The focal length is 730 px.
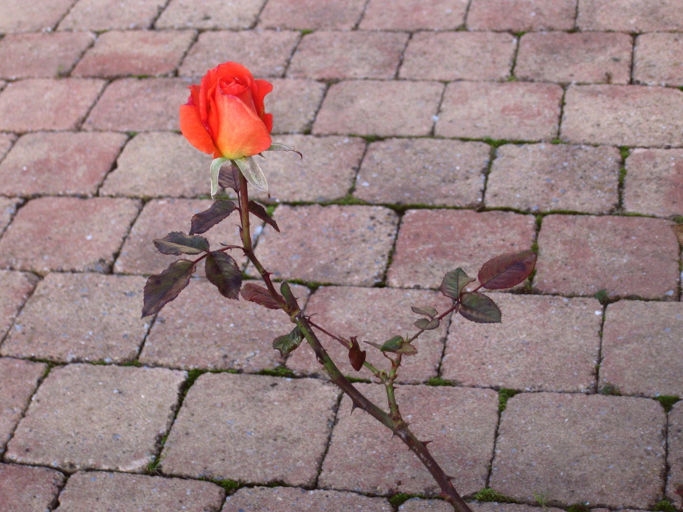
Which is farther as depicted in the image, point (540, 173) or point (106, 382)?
point (540, 173)

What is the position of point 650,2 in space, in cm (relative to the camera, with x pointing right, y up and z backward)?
(142, 117, -336)

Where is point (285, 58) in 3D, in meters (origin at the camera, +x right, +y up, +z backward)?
(-0.26, 0.93, -3.45)

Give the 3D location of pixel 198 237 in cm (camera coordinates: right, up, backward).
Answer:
(-25, 3, -129)

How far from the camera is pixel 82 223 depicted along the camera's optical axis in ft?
9.20

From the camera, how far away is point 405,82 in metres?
3.21

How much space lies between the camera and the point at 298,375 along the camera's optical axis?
7.16ft

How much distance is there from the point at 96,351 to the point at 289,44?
6.11ft

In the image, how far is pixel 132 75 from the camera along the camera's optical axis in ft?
11.6

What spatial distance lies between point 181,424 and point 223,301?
0.48 m

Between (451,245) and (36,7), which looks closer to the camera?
(451,245)

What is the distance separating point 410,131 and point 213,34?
52.3 inches

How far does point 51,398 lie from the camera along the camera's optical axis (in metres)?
2.22

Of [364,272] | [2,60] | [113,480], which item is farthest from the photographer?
[2,60]

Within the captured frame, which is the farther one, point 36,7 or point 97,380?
point 36,7

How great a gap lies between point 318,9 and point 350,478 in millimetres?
2604

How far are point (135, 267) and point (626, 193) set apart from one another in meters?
1.75

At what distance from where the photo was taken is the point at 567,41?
3248 millimetres

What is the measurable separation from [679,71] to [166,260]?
7.18 ft

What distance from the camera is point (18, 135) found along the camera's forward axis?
3.29 meters

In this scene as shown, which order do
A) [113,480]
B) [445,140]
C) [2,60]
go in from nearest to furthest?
[113,480], [445,140], [2,60]

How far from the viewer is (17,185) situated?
9.89ft

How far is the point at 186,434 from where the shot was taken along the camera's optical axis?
2.06 metres
